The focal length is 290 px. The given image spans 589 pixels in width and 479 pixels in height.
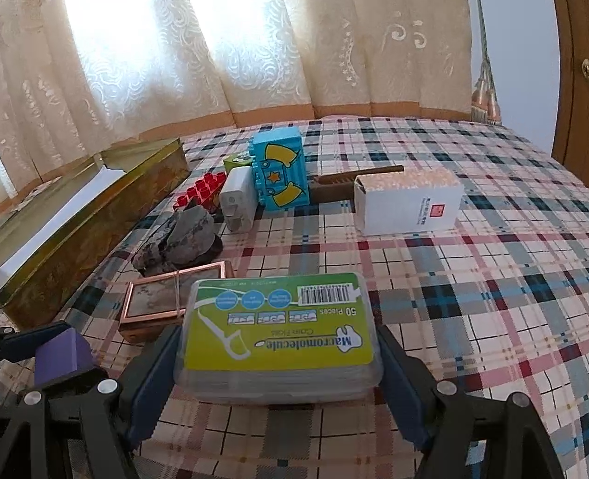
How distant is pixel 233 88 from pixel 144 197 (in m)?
0.294

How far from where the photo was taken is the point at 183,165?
1.089 ft

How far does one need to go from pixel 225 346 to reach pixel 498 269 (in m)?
0.178

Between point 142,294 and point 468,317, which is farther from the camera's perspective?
point 142,294

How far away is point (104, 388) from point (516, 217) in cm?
30.0

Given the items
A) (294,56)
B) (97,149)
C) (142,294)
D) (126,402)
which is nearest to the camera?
(126,402)

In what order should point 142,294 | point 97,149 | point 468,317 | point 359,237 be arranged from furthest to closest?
point 97,149
point 359,237
point 142,294
point 468,317

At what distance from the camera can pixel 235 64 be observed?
0.420 m

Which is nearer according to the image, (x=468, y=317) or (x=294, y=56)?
(x=468, y=317)

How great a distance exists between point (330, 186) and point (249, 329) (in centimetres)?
16.5

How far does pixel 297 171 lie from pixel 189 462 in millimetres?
212

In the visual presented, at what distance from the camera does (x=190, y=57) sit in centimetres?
40.0

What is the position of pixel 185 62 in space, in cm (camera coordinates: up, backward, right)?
(31.5, -40.5, -18.4)

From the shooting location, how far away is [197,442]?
99 mm

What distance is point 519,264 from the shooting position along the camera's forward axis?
6.27 inches

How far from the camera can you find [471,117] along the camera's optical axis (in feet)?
1.447

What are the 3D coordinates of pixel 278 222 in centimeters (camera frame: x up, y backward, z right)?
(1.4, -23.2, -1.3)

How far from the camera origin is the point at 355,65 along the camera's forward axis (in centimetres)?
41.2

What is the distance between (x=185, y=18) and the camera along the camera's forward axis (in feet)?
1.139

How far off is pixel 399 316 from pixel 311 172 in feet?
0.630

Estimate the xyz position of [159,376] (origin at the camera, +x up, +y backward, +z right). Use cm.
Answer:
(-4.5, -8.0, -4.5)

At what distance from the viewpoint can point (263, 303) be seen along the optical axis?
0.111m

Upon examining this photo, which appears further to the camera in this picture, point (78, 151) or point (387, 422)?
point (78, 151)
